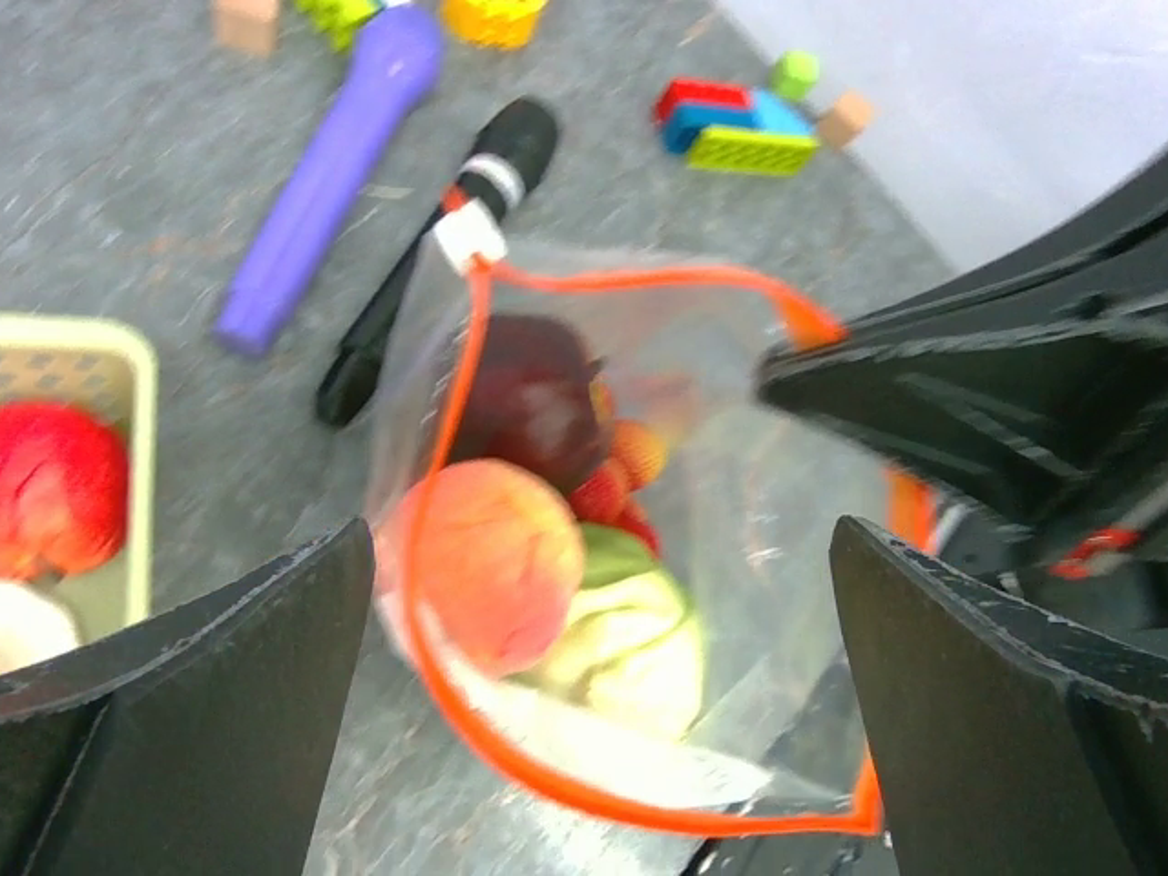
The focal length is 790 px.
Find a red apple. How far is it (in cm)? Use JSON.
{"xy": [28, 490], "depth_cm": 27.6}
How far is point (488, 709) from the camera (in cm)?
23.6
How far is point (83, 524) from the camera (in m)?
0.287
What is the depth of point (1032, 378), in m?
0.186
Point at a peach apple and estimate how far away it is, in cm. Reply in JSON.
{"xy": [493, 564], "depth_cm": 23.1}
